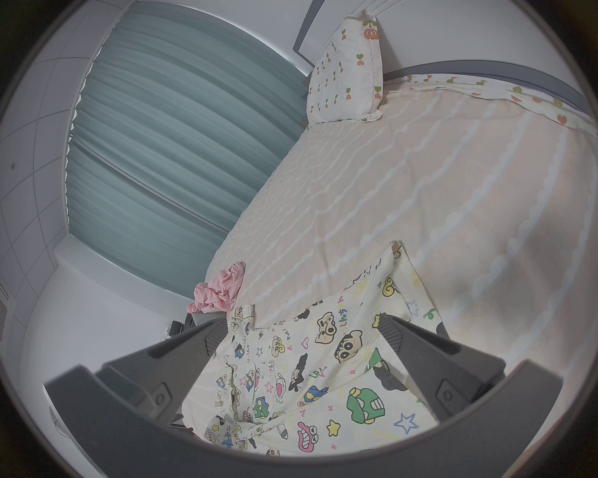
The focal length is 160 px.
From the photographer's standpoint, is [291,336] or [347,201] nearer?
[291,336]

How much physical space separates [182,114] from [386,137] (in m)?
1.583

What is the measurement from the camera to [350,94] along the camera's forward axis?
0.398 meters

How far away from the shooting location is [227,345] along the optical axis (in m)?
0.459

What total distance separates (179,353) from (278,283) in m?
0.356

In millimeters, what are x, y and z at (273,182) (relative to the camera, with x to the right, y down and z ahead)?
(-156, -347, 958)

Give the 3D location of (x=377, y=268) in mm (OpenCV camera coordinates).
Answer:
(101, 37, 190)

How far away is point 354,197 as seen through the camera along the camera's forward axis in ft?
1.046

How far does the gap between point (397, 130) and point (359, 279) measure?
0.348m

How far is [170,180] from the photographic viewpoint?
1270 millimetres

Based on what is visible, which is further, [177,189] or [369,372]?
[177,189]

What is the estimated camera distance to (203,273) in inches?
79.36

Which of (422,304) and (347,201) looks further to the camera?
(347,201)

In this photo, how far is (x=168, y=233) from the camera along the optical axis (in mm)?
1578

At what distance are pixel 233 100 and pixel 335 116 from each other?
3.422ft

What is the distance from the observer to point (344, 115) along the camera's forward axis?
490mm

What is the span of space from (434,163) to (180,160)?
1.749 m

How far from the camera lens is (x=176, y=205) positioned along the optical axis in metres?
1.419

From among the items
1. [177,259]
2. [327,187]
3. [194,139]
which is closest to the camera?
[327,187]

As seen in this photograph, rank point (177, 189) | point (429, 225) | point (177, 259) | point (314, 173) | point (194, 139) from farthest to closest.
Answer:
point (177, 259) > point (177, 189) > point (194, 139) > point (314, 173) > point (429, 225)

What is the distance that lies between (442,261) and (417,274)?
0.112ft

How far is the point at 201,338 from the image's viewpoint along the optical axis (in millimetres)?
62

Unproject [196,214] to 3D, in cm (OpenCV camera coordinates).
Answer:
(-108.2, -26.5, 153.3)
